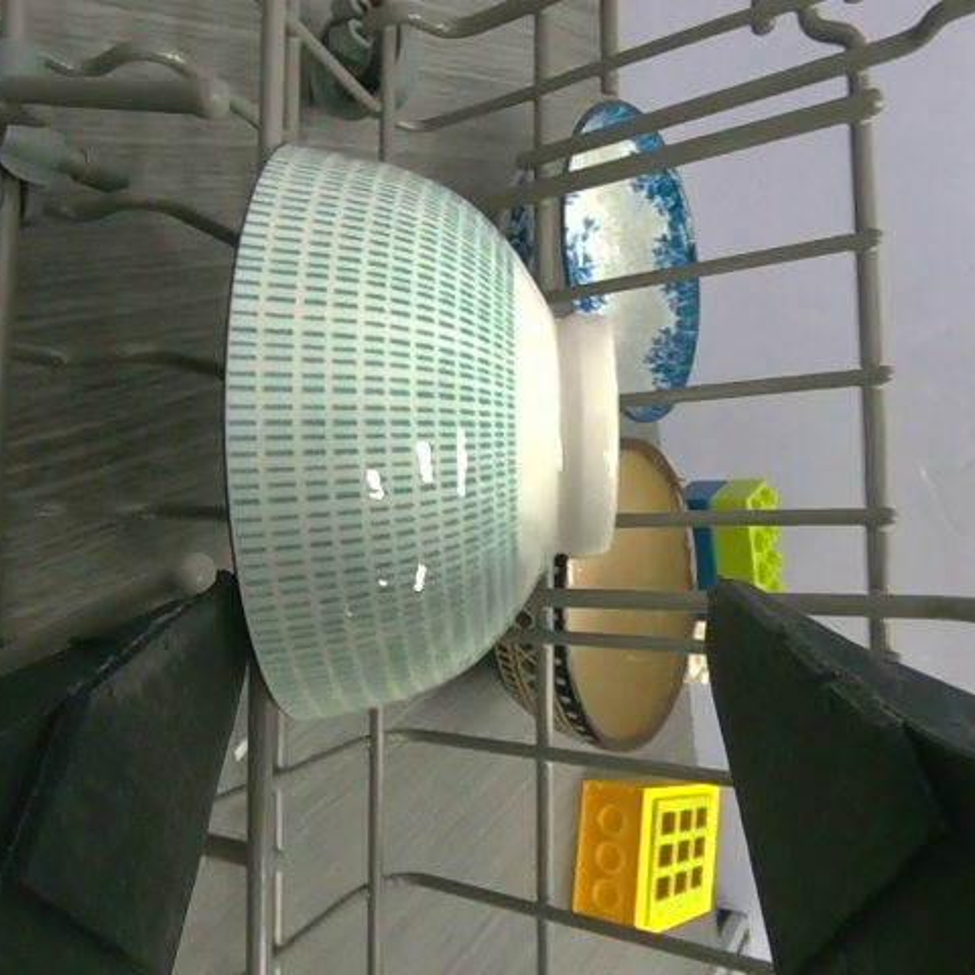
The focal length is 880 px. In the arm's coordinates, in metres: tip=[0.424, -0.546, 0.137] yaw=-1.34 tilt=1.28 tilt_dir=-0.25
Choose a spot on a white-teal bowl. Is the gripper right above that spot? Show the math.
White-teal bowl: pixel (421, 407)
Where the gripper would land: (474, 598)
Gap right in the picture: about -0.024 m
Gap up in the picture: about 0.027 m
Picture right, in the arm's axes = (cos(yaw), sin(yaw)) = (cos(-1.34), sin(-1.34)) = (0.229, -0.973)
Picture up, in the arm's axes = (-sin(yaw), cos(yaw)) = (0.973, 0.229)
Move = gap right * picture right + gap up * picture up = -0.024 * (0.229, -0.973) + 0.027 * (0.973, 0.229) = (0.021, 0.030) m
Goal = tip + move = (0.424, -0.546) + (0.021, 0.030) = (0.445, -0.516) m
Length of the move = sqrt(0.021^2 + 0.030^2) = 0.037 m
Lined up (within 0.02 m)? 0.037 >= 0.02, so no
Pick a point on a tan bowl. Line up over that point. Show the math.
Tan bowl: pixel (618, 685)
Where the gripper would land: (474, 598)
Gap right in the picture: about 0.173 m
Gap up in the picture: about -0.027 m
Picture right, in the arm's axes = (cos(yaw), sin(yaw)) = (cos(-1.34), sin(-1.34)) = (0.229, -0.973)
Picture up, in the arm's axes = (-sin(yaw), cos(yaw)) = (0.973, 0.229)
Move = gap right * picture right + gap up * picture up = 0.173 * (0.229, -0.973) + (-0.027) * (0.973, 0.229) = (0.013, -0.175) m
Goal = tip + move = (0.424, -0.546) + (0.013, -0.175) = (0.437, -0.721) m
Length of the move = sqrt(0.013^2 + (-0.175)^2) = 0.175 m
Lined up already (within 0.02 m)? 0.175 >= 0.02, so no
